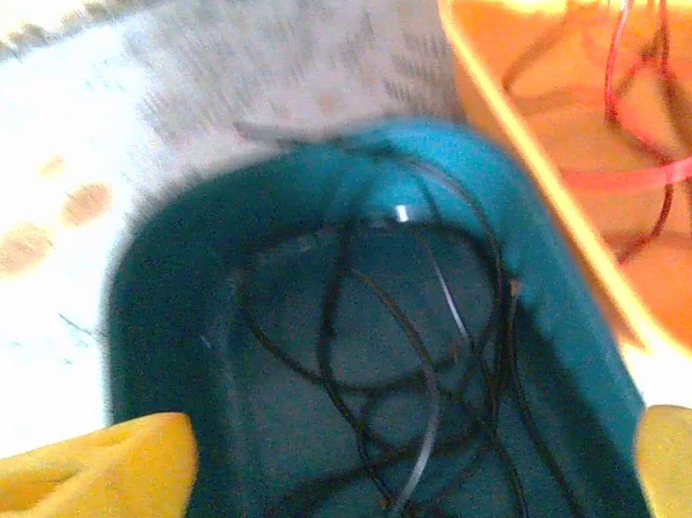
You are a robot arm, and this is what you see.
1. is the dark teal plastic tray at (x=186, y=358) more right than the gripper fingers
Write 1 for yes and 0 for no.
0
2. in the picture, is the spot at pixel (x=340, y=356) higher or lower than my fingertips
Higher.
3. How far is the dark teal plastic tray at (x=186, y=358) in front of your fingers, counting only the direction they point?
101 mm.
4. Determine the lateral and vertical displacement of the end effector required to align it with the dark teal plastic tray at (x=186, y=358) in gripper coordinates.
95 mm to the left / 61 mm down.
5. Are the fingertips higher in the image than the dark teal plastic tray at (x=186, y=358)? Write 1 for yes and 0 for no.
0.
